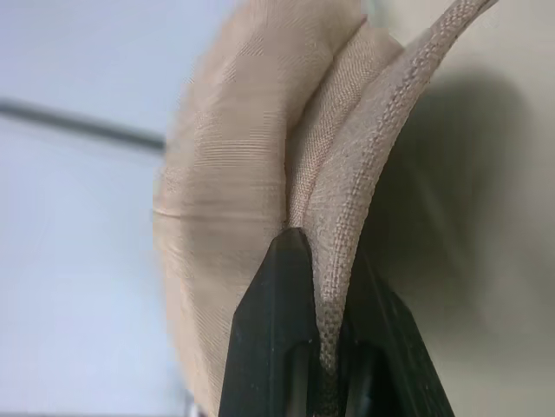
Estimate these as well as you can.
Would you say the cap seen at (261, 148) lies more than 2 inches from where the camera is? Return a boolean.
true

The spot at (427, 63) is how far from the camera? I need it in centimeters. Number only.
6.9

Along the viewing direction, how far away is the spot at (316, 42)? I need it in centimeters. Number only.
11.7

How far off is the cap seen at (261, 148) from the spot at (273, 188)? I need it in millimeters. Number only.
14

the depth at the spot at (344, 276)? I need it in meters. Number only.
0.064

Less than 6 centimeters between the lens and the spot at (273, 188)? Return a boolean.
false

